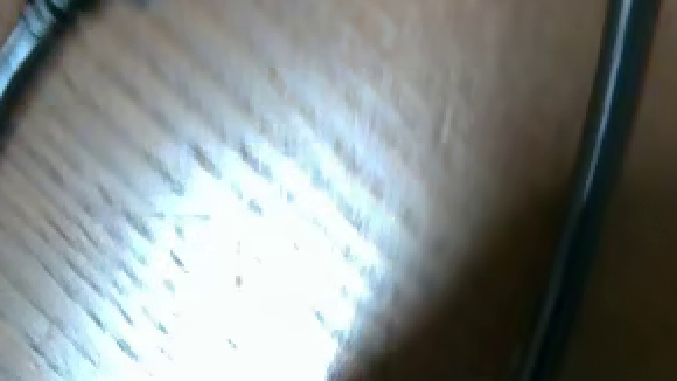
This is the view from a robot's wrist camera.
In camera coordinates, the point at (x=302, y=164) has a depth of 4 in.
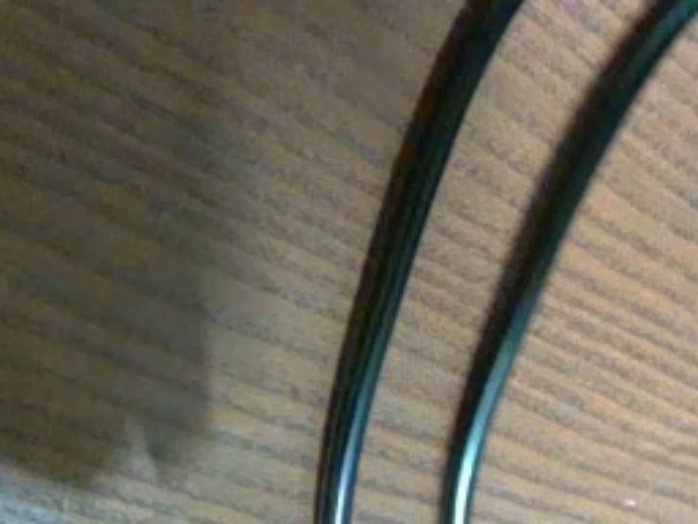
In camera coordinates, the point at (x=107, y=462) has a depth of 4 in.
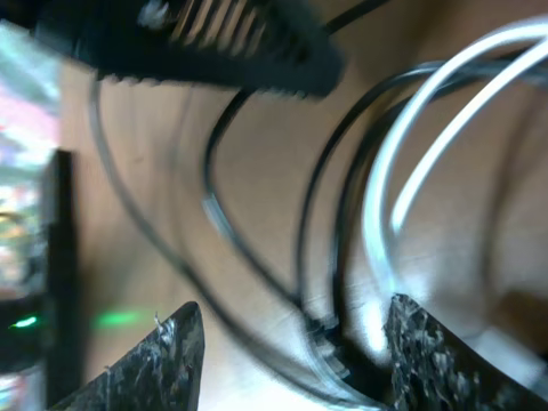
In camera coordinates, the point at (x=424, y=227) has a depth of 5 in.
